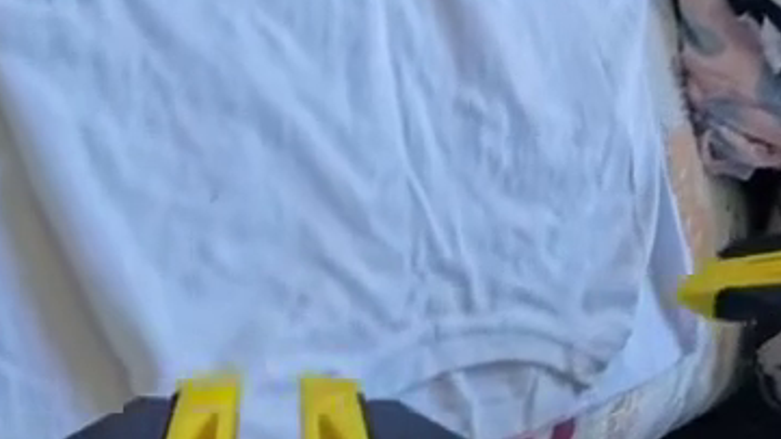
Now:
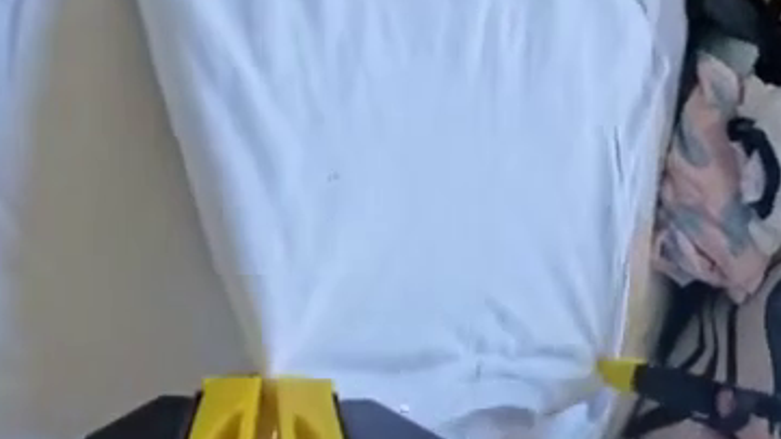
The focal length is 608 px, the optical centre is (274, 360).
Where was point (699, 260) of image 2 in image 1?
[754, 147]
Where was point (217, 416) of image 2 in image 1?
moved
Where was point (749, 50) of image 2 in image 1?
out of view
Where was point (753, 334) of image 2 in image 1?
out of view
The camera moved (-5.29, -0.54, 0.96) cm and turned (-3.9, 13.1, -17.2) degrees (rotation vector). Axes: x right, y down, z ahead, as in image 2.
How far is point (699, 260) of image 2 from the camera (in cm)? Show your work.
Match in image 1: (754, 147)
Lens distortion: too large to triangulate
Estimated depth ≈ 59.4 cm
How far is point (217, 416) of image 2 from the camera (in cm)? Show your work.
Match in image 1: it moved, so can't triangulate
Estimated depth ≈ 11.1 cm
